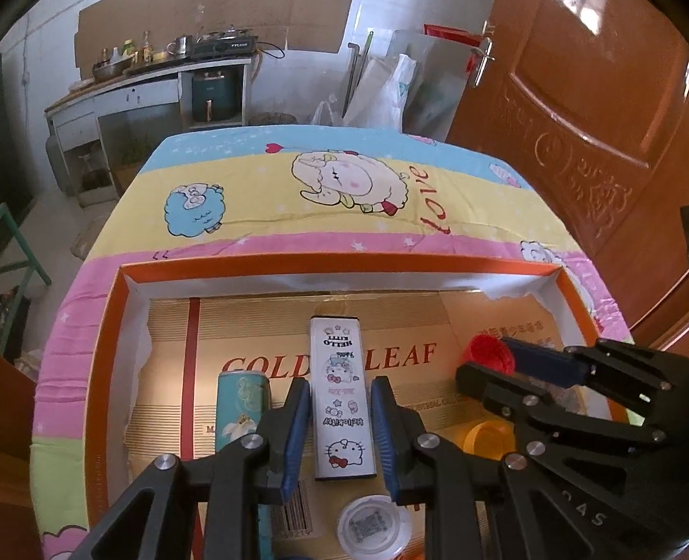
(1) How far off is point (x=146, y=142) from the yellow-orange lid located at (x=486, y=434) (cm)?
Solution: 194.5
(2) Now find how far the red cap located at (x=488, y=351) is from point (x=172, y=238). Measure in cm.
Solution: 21.8
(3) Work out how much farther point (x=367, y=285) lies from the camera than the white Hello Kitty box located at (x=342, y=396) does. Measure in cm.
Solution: 5.0
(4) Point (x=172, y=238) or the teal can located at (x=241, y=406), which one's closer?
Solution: teal can located at (x=241, y=406)
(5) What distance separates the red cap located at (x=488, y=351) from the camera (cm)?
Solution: 14.3
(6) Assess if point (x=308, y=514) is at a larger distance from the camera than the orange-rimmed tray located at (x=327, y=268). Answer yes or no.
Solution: No
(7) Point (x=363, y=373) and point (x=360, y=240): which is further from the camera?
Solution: point (x=360, y=240)
